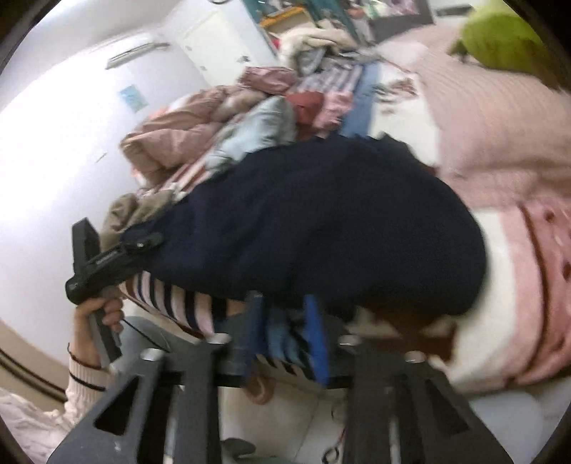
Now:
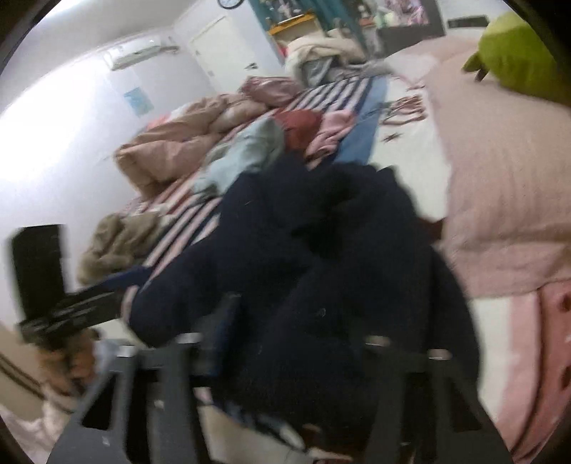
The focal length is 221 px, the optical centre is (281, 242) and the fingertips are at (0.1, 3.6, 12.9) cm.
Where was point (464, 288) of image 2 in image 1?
[461, 202]
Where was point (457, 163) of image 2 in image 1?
[444, 123]
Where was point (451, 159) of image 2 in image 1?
[441, 123]
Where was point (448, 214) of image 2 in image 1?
[439, 160]
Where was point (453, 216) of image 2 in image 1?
[444, 158]
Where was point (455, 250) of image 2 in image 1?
[449, 178]
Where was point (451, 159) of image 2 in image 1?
[440, 123]
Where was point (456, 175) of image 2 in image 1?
[445, 134]
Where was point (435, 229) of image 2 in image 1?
[431, 168]
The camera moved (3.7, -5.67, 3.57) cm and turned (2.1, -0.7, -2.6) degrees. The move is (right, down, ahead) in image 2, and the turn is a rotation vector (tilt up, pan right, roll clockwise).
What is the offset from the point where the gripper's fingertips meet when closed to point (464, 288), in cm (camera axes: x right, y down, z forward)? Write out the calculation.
Same point in image 1: (461, 202)
Lens distortion: too large to triangulate
Depth by eye ≈ 11.7 cm
Right of the camera ≈ 13.4 cm
Down from the camera ≈ 3.4 cm
Offset = (right, down, depth) - fingertips = (13.4, 3.4, 11.7) - (0.1, 3.6, 12.9) = (13.3, -0.2, -1.2) cm
Between the fingers? no
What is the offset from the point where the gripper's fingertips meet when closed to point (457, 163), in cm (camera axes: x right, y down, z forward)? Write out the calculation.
Same point in image 1: (444, 123)
Lens distortion: too large to triangulate
Depth by eye ≈ 16.8 cm
Right of the camera ≈ 18.9 cm
Down from the camera ≈ -8.5 cm
Offset = (right, down, depth) - fingertips = (18.9, -8.5, 16.8) - (0.1, 3.6, 12.9) = (18.8, -12.1, 3.9) cm
Between the fingers? no
